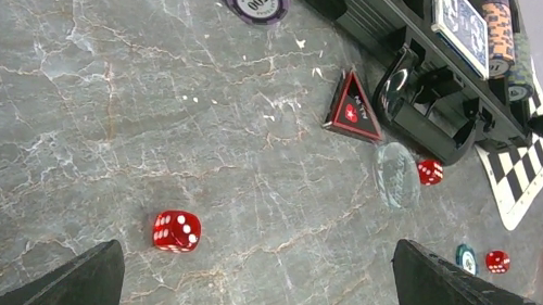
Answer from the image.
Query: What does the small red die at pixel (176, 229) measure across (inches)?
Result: 0.9 in
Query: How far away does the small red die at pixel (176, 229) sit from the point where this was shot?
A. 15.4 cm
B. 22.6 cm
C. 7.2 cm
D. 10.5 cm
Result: B
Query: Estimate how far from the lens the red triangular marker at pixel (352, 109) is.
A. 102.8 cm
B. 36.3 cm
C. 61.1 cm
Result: B
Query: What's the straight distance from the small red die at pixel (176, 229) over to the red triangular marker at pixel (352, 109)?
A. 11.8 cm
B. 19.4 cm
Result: B
